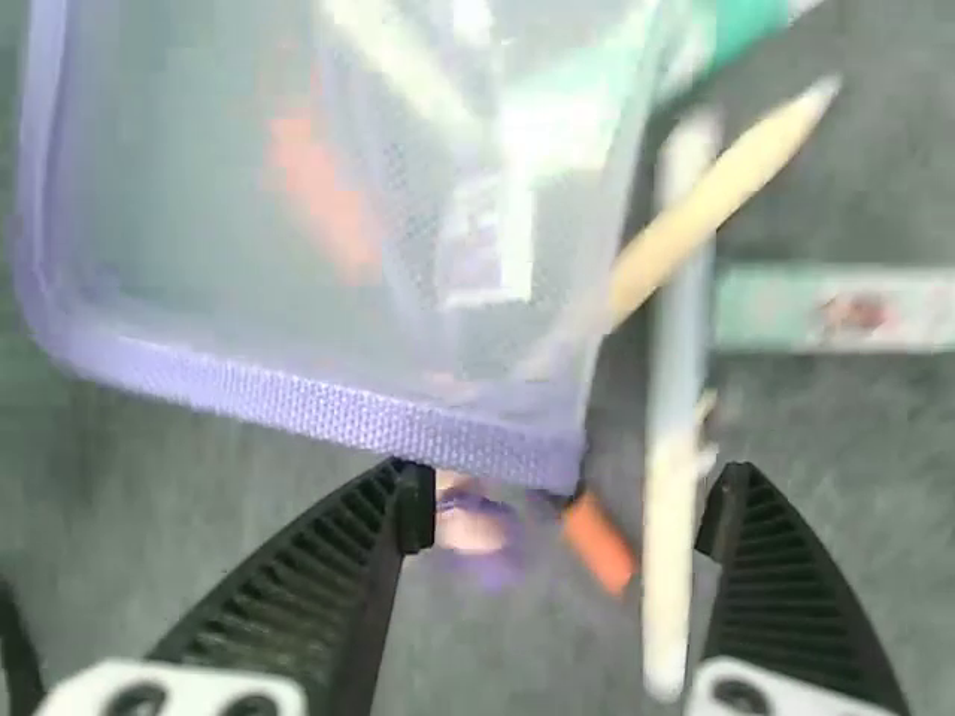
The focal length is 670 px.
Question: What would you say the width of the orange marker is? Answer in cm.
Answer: About 1.3 centimeters.

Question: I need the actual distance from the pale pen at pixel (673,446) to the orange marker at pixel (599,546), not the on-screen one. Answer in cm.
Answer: About 3.2 centimeters.

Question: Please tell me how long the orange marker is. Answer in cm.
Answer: About 2.6 centimeters.

